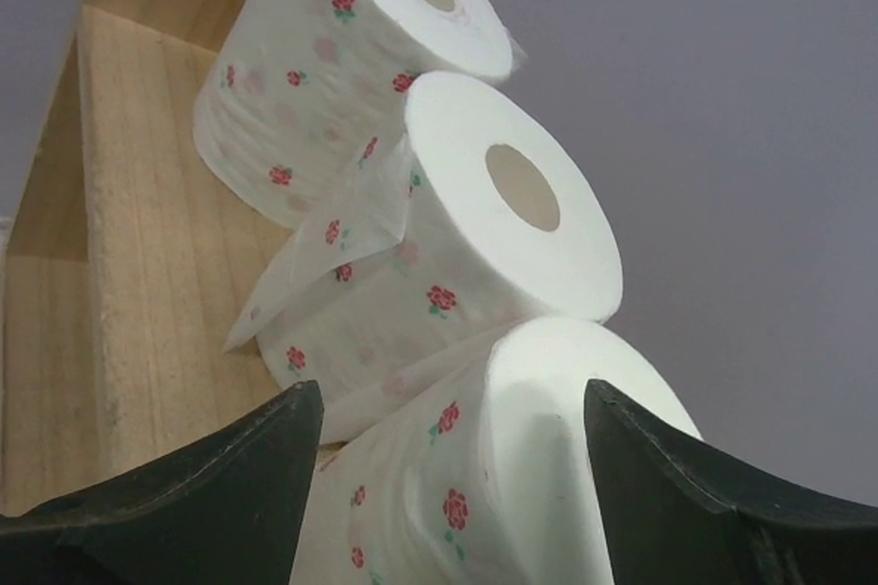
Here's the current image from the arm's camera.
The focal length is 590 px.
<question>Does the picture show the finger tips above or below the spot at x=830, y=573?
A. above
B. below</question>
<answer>A. above</answer>
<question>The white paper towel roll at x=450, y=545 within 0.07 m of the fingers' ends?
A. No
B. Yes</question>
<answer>B. Yes</answer>
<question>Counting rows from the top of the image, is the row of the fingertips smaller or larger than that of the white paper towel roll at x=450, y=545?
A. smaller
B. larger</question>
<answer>A. smaller</answer>
